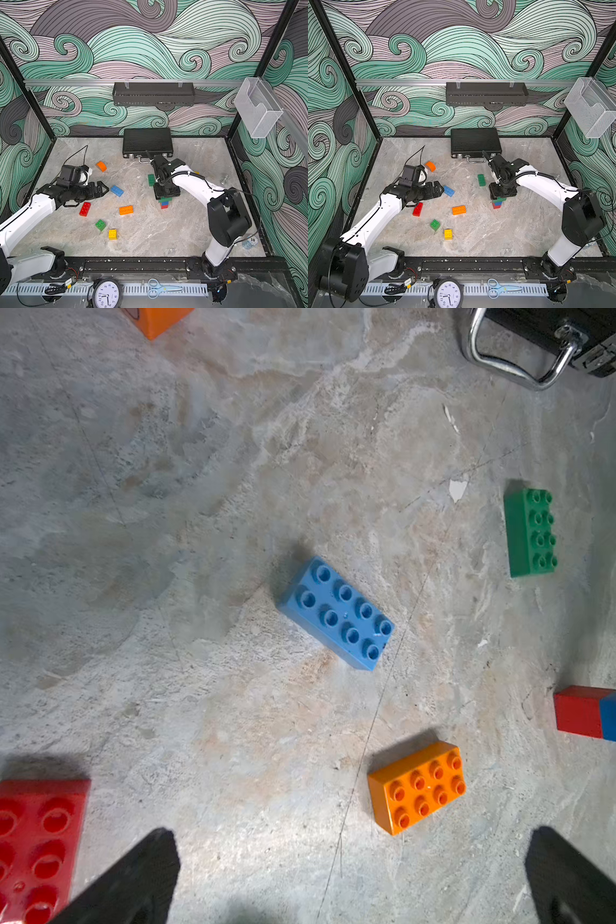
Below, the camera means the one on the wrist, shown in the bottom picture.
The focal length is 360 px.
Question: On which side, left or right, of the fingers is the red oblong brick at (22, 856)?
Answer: left

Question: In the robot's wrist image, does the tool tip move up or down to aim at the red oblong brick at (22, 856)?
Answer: down

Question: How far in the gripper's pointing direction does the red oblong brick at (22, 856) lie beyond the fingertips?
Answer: 1 inch

